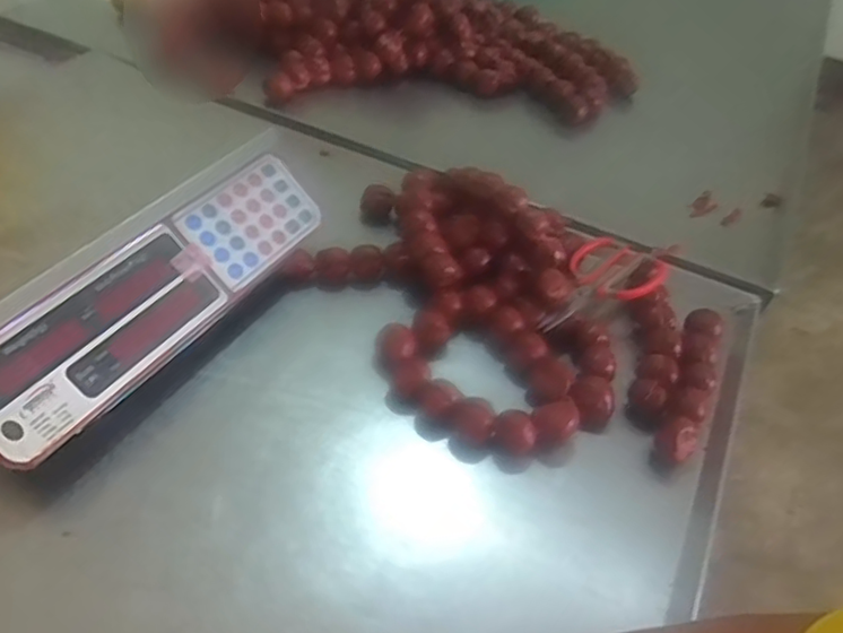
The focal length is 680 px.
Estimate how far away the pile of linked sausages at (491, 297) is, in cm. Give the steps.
Edge pixels: (294, 252), (689, 459)
Actual size ≈ 39.4 cm
Size in pixels = √((689 - 294)² + (459 - 252)²) = 446 px
Distance = focal length × actual size / size in pixels = 680 × 39.4 / 446 = 60.1 cm
